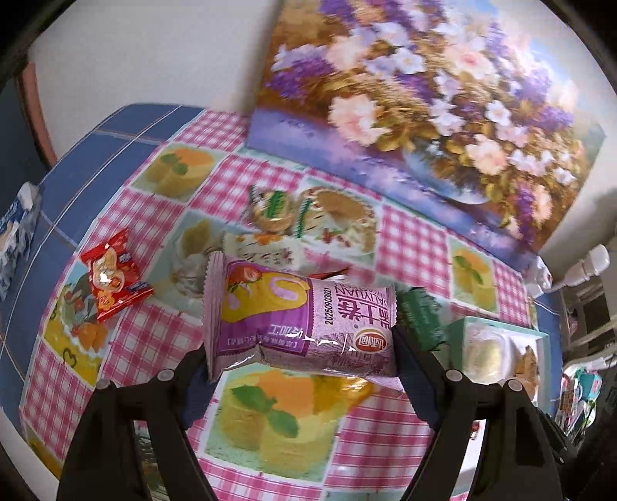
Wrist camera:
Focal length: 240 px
Input: Estimate how far from the lens the gold-green sweet is. Not visible? Then just say "unknown".
Output: 25.9 cm
Input: What is the depth separation between point (211, 409) and point (501, 277), the farther of the two?
Output: 15.8 cm
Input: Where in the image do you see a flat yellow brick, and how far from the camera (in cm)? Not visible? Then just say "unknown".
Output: unknown
Input: Distance of point (156, 199) from the lens?
Output: 25.9 cm
Input: Locate a purple cake-roll packet and estimate the distance from the camera (cm). Not visible? Then just say "unknown".
Output: (297, 320), 9.2 cm
Input: Straight-line distance, point (159, 155) to the red packet at (112, 281)? Not visible? Then just say "unknown".
Output: 23.7 cm
